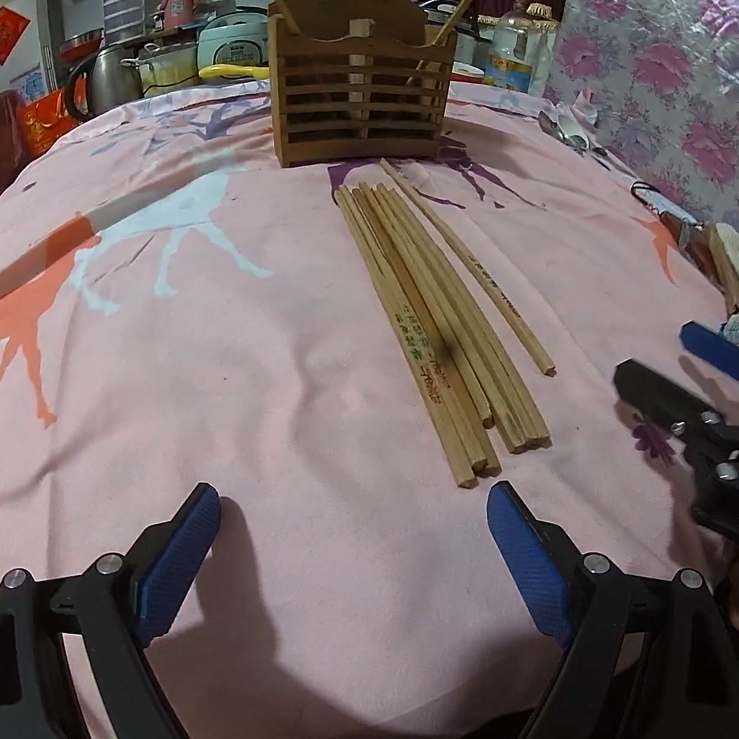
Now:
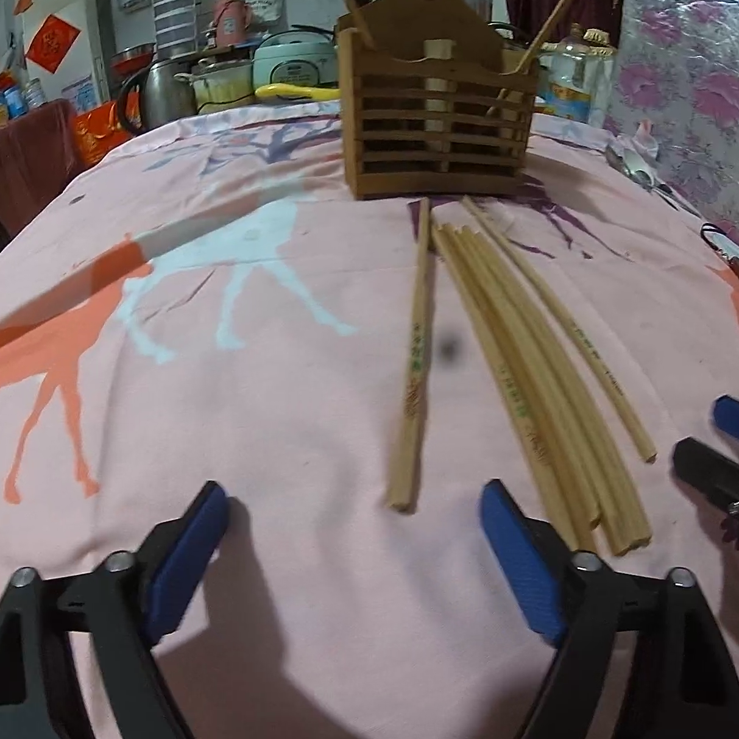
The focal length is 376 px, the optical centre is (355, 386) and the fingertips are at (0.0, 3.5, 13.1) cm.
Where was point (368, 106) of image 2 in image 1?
[292, 83]
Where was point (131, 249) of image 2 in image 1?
[81, 223]
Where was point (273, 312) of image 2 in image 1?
[203, 265]
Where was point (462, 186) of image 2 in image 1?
[381, 150]
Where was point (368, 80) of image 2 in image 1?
[291, 60]
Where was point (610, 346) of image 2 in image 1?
[511, 278]
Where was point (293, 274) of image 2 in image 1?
[221, 233]
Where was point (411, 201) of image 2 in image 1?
[332, 165]
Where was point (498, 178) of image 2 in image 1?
[417, 141]
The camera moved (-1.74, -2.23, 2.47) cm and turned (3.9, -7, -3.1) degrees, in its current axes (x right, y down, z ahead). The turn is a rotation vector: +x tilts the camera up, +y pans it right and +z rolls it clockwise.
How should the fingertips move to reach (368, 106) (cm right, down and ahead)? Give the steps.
Same point in image 1: (292, 83)
Lens distortion: too large to triangulate
Estimated depth ≈ 20.5 cm
Right of the camera ≈ 0.9 cm
Down from the camera ≈ -19.1 cm
Offset = (right, down, depth) − fingertips = (0.9, -19.1, 20.5) − (0.0, 3.5, 13.1) = (0.9, -22.6, 7.4) cm
Between the fingers? no
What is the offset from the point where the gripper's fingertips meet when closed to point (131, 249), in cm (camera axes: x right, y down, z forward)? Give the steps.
Same point in image 1: (81, 223)
Lens distortion: too large to triangulate
Estimated depth ≈ 20.8 cm
Right of the camera ≈ -15.1 cm
Down from the camera ≈ -9.2 cm
Offset = (right, down, depth) − fingertips = (-15.1, -9.2, 20.8) − (0.0, 3.5, 13.1) = (-15.1, -12.7, 7.7) cm
Between the fingers? no
